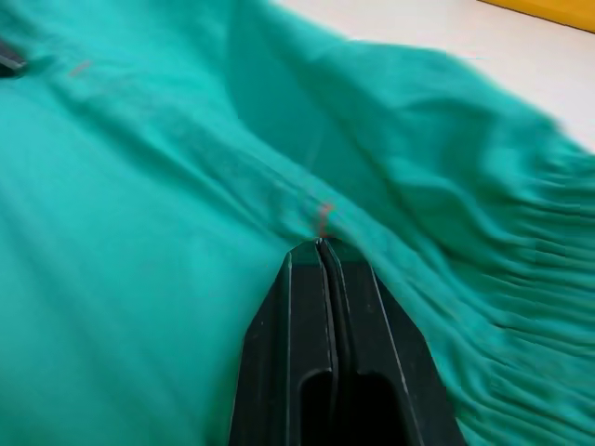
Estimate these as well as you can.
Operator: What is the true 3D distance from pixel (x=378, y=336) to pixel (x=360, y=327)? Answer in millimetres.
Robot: The distance is about 3 mm.
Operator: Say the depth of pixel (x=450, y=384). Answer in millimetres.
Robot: About 77 mm.
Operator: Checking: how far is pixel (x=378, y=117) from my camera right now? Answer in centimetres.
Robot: Approximately 11.0 cm.
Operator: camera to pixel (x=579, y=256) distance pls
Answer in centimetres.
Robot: The depth is 8.9 cm.
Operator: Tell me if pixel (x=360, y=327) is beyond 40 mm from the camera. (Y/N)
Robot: Y.
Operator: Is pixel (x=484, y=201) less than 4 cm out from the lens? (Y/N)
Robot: N.
